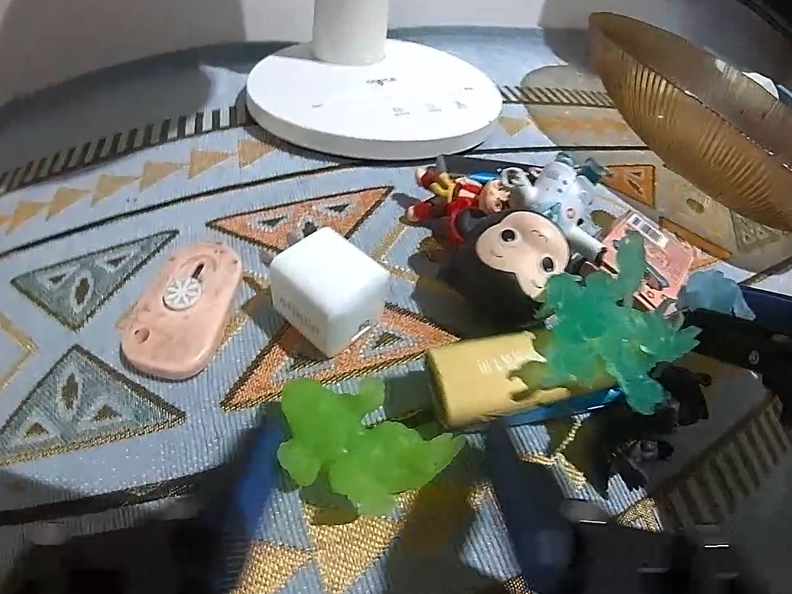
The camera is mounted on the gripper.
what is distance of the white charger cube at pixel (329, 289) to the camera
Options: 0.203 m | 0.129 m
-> 0.129 m
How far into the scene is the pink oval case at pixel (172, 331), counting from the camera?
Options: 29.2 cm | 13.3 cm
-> 13.3 cm
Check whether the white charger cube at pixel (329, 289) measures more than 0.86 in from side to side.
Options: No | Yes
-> Yes
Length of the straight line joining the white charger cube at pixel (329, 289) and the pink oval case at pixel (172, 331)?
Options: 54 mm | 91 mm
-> 54 mm
